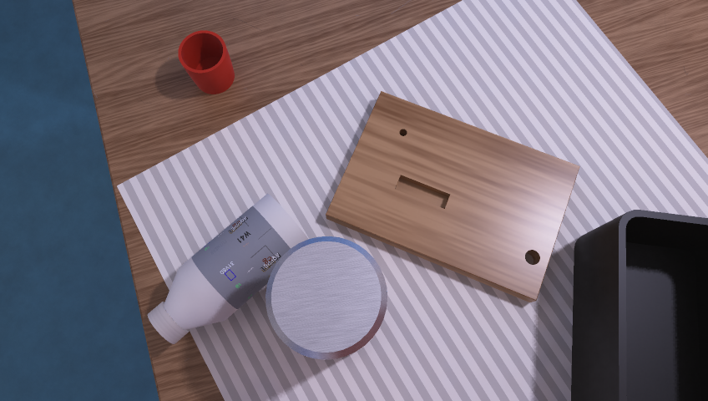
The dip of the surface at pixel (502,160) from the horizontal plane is 0 degrees.
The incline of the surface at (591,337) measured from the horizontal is 90 degrees.
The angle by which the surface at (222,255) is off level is 12 degrees.
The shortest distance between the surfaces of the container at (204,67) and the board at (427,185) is 5 inches.
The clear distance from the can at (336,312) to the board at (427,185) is 1 inch.
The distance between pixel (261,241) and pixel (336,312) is 4 inches.
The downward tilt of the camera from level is 74 degrees.
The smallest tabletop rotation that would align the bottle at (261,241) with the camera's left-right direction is 42 degrees.
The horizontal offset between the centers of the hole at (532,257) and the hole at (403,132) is 6 inches.
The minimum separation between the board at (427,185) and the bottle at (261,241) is 1 inch.
